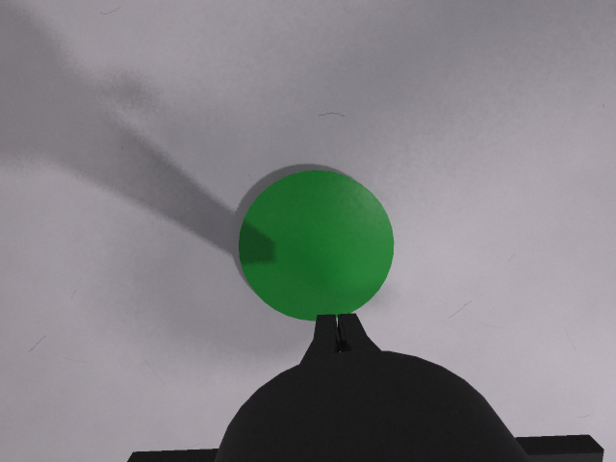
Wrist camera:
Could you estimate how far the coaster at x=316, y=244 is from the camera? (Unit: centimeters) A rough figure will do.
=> 20 centimeters
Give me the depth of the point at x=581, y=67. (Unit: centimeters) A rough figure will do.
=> 18 centimeters
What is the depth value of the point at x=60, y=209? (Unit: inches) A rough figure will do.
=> 8 inches
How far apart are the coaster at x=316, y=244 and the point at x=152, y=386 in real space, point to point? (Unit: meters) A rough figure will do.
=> 0.15 meters
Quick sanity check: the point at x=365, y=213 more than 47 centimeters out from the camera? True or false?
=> false
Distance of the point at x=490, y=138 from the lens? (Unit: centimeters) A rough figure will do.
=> 19 centimeters
